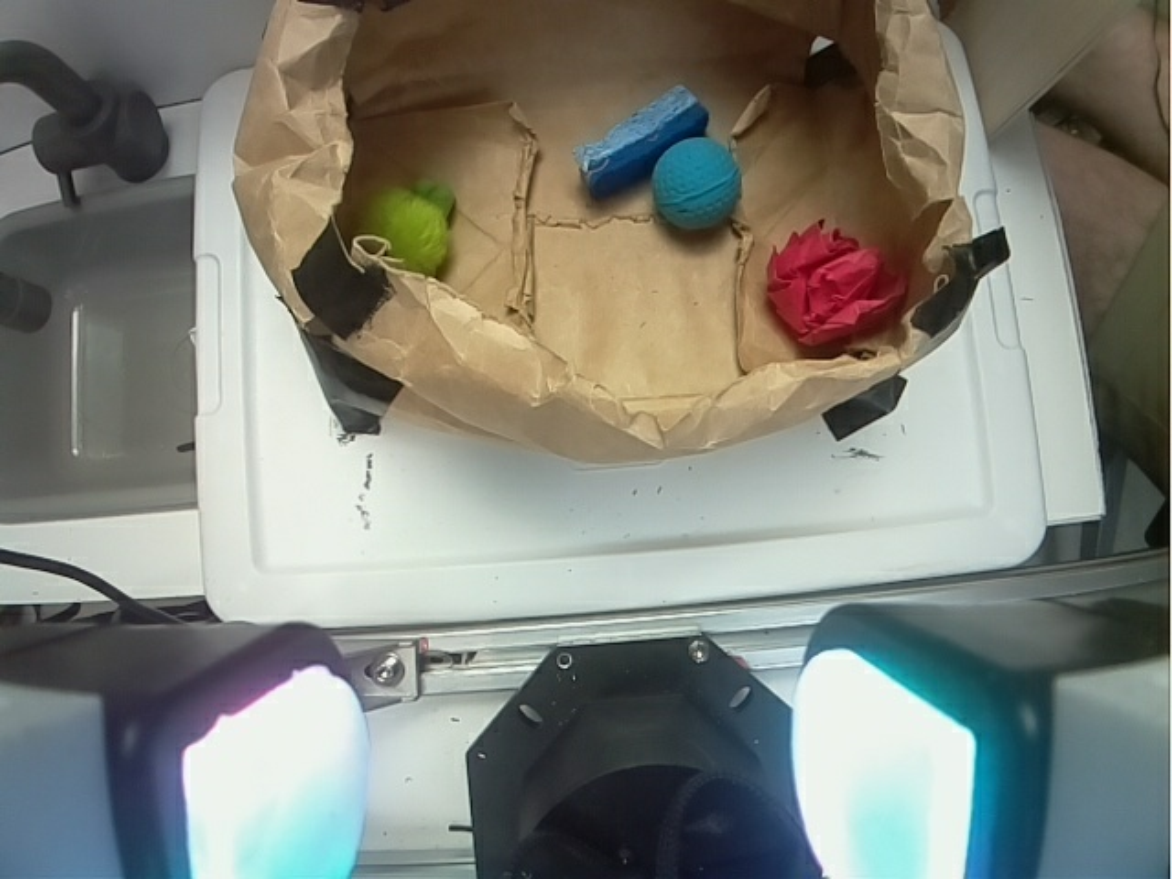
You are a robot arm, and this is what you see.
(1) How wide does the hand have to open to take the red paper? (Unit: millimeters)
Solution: 55 mm
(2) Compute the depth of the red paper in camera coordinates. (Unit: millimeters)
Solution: 255 mm
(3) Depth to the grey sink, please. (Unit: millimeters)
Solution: 325 mm
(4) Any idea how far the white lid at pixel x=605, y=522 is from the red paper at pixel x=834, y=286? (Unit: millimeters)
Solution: 146 mm
